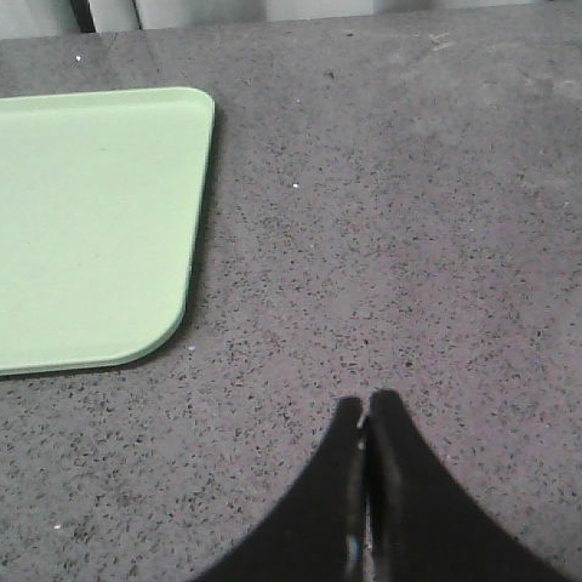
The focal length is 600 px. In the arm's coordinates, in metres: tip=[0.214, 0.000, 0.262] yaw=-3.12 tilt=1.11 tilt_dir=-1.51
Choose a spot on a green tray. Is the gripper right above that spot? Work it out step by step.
Green tray: at (93, 176)
Where the gripper would land: below the image
Gap right in the image ~ -0.208 m
Gap up in the image ~ 0.288 m
Image right, in the arm's axes = (cos(yaw), sin(yaw)) = (cos(-3.12), sin(-3.12)) = (-1.000, -0.022)
Image up, in the arm's axes = (-sin(yaw), cos(yaw)) = (0.022, -1.000)
Move = gap right * image right + gap up * image up = -0.208 * (-1.000, -0.022) + 0.288 * (0.022, -1.000) = (0.214, -0.283) m
Target = tip + move = (0.214, 0.000) + (0.214, -0.283) = (0.428, -0.283) m
Distance to move = sqrt(0.214**2 + (-0.283)**2) = 0.355 m
Lined up (within 0.02 m)? 0.355 >= 0.02, so no
